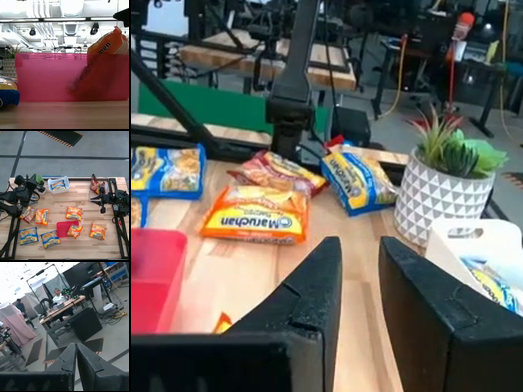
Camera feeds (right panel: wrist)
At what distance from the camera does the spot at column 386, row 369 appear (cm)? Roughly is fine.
37
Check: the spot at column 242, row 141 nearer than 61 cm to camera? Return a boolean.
false
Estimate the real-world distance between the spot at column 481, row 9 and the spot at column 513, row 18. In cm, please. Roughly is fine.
49
